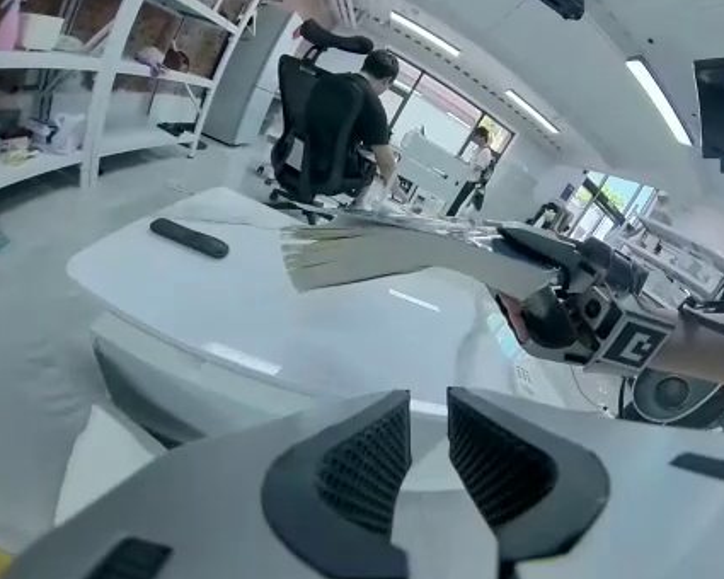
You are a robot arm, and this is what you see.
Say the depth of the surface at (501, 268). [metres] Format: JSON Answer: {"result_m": 0.199}
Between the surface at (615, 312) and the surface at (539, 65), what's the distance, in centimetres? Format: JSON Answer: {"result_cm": 385.7}
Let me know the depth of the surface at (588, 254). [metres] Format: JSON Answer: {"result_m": 0.187}
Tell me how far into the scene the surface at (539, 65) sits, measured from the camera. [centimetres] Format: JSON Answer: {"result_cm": 198.5}
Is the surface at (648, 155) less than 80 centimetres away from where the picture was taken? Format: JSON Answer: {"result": false}
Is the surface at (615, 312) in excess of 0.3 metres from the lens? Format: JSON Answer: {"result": false}
